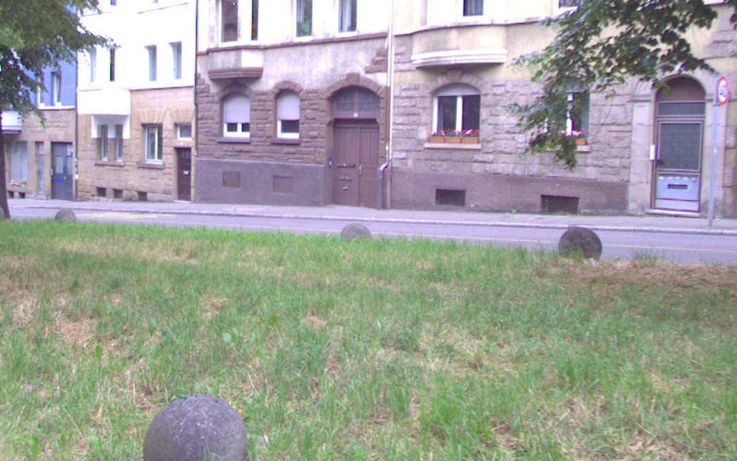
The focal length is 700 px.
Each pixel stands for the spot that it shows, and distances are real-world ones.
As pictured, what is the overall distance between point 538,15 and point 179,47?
14.7m

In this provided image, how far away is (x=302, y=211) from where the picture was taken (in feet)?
76.5

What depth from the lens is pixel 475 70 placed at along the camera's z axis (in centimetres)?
1936

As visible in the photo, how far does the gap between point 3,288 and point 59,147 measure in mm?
27672

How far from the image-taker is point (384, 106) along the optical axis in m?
21.1

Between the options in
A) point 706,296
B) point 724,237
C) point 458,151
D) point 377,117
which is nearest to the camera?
point 706,296

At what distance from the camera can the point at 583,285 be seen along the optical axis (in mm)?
6185

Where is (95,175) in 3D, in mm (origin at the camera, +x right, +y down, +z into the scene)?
(-12428, -2371, 30388)

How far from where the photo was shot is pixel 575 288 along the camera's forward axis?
21.5 feet

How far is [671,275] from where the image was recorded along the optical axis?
7.24 meters

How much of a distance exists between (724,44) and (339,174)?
37.4ft

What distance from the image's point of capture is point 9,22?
7170mm

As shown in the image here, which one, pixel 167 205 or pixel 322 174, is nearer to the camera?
pixel 322 174

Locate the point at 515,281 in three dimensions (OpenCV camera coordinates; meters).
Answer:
(1.37, 0.45, 6.90)

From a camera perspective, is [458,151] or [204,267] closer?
[204,267]

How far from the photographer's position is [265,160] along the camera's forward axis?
24.1 meters

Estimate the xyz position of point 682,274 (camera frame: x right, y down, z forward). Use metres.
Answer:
(3.02, 0.39, 7.27)

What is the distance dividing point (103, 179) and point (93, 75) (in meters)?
4.53

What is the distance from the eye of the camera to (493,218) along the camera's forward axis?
19.2 meters

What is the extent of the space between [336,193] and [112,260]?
46.0 ft

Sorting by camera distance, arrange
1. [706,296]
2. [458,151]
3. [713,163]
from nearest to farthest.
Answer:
[706,296] < [713,163] < [458,151]

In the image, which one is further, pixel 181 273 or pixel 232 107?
pixel 232 107

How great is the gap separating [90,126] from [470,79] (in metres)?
19.0
